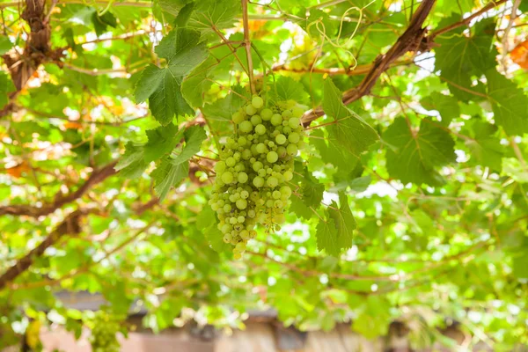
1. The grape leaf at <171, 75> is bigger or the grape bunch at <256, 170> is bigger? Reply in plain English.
Probably the grape bunch.
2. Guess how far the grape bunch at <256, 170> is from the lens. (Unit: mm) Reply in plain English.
It's roughly 977 mm from the lens.
